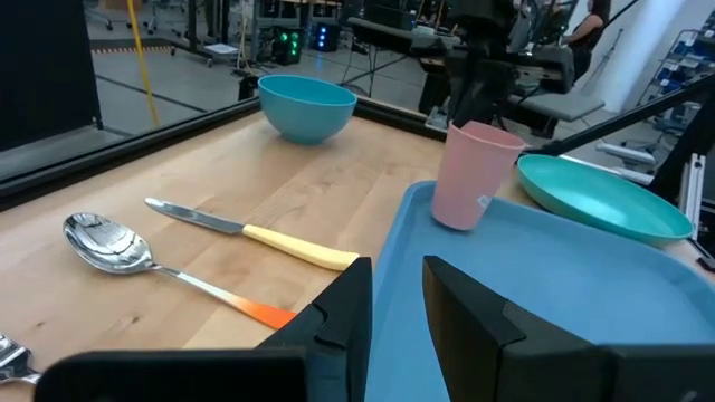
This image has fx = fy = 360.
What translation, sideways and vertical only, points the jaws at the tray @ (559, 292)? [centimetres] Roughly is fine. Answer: right 19, then down 16
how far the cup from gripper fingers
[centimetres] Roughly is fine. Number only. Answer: 30
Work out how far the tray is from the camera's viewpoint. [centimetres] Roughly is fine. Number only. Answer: 37
